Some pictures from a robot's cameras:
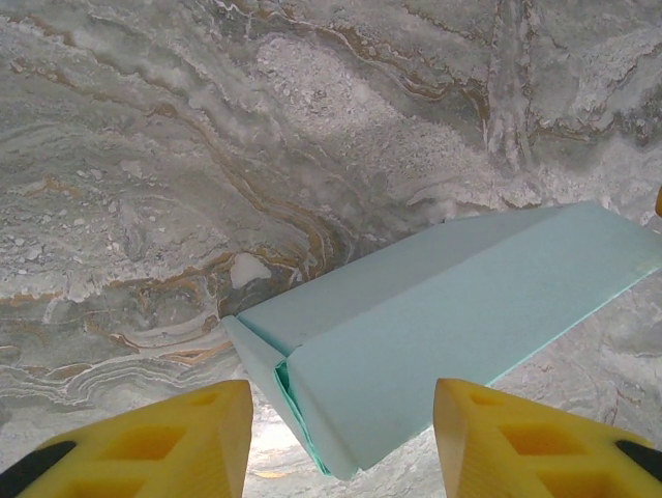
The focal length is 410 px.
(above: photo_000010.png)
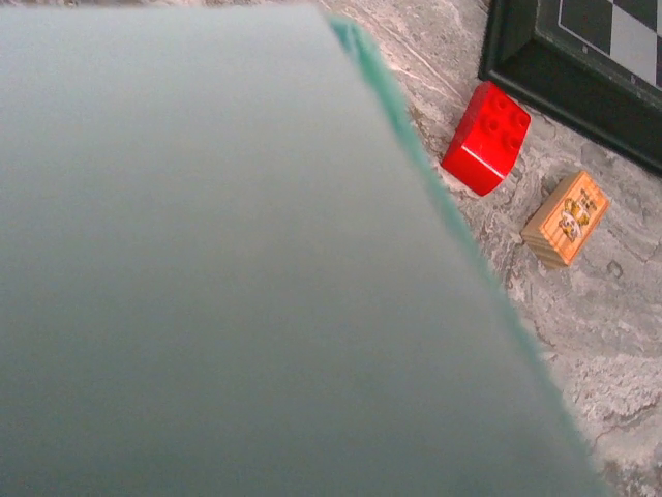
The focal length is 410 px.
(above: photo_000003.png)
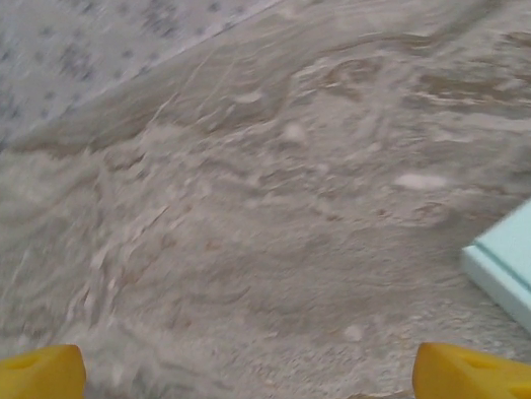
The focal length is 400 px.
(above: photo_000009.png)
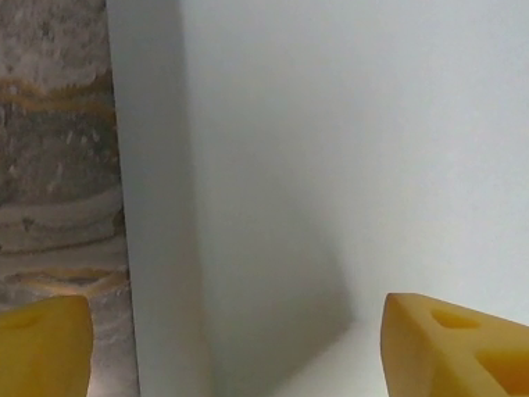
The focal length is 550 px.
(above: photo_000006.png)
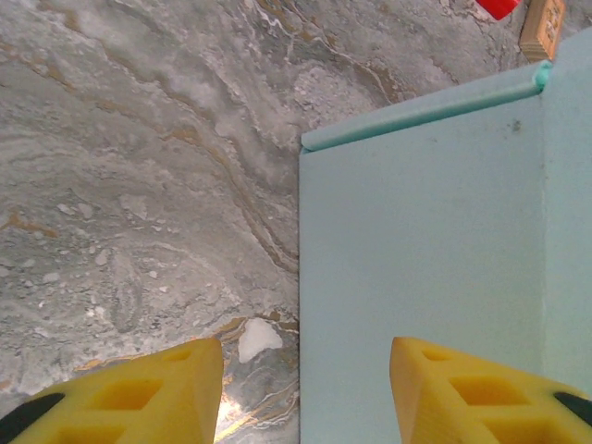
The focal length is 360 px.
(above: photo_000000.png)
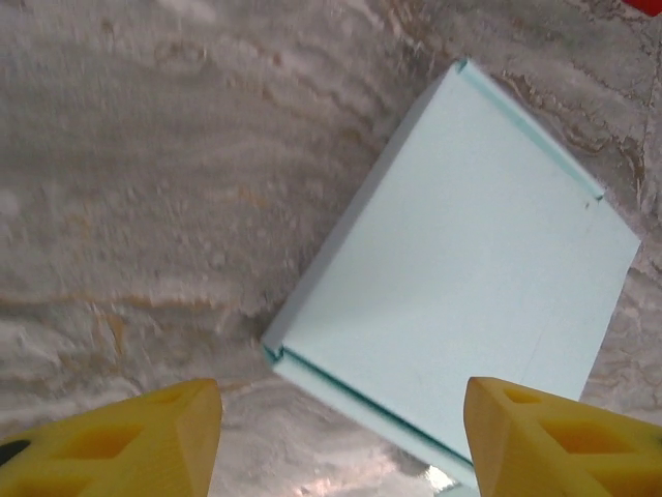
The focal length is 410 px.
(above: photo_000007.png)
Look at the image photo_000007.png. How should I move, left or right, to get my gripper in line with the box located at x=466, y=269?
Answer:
right
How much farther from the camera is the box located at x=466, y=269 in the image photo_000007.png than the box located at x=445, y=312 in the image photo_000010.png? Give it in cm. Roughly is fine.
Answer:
4
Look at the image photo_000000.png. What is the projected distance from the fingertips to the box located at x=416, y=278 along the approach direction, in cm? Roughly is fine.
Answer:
3
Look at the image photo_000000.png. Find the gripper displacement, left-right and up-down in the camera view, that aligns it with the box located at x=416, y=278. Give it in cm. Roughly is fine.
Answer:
4 to the right, 0 up
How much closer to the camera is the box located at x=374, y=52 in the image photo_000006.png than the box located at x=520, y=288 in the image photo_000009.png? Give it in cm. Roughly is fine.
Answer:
9
